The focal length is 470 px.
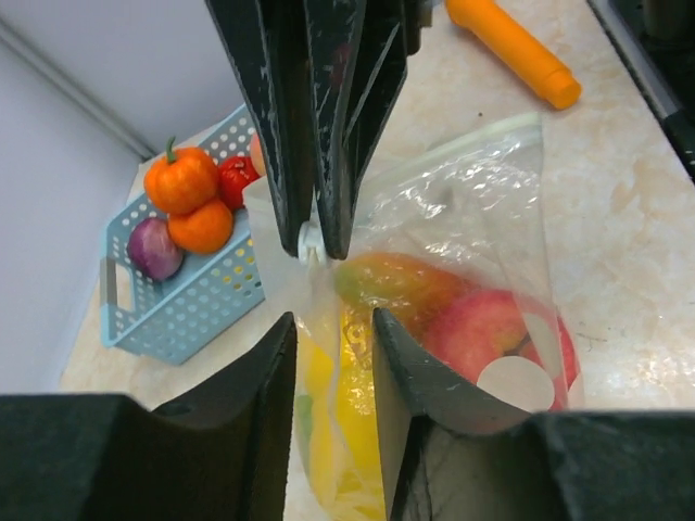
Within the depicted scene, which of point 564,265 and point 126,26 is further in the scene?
point 126,26

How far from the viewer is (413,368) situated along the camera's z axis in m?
0.098

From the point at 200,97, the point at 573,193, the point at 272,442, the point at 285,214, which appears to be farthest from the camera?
the point at 200,97

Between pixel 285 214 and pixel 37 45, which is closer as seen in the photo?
pixel 285 214

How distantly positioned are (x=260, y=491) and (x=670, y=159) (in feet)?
1.249

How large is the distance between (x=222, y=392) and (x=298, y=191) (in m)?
0.076

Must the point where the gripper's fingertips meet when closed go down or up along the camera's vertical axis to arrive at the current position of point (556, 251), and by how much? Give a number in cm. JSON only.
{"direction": "up", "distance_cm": 2.6}

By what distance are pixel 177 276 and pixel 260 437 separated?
1.760ft

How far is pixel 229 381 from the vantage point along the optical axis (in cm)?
9.0

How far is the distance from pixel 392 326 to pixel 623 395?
0.222m

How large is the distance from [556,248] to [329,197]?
265 mm

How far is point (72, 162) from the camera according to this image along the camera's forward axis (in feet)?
2.437

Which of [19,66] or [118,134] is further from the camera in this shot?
[118,134]

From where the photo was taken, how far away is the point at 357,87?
0.146 m

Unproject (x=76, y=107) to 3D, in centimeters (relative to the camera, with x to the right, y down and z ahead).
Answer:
(-45.9, -25.8, 77.7)

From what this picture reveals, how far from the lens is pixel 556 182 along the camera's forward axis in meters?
0.380

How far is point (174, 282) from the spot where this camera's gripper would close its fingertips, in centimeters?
47.0

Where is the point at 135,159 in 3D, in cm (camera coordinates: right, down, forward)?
(-39.9, -19.1, 86.8)

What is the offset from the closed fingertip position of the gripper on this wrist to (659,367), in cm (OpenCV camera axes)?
(18.8, 4.4, 13.0)

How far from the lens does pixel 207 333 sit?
0.476 m

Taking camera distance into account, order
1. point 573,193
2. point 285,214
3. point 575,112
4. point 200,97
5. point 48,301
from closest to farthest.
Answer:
1. point 285,214
2. point 573,193
3. point 575,112
4. point 48,301
5. point 200,97

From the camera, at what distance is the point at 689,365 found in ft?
0.893

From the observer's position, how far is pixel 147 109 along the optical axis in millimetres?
812

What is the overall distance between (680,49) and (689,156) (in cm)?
10.1

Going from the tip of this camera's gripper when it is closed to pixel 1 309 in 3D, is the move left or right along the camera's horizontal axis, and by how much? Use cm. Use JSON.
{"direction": "left", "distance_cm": 44.1}

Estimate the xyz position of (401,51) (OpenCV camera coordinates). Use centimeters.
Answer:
(1.9, -7.4, 16.6)

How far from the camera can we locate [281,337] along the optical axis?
119 mm
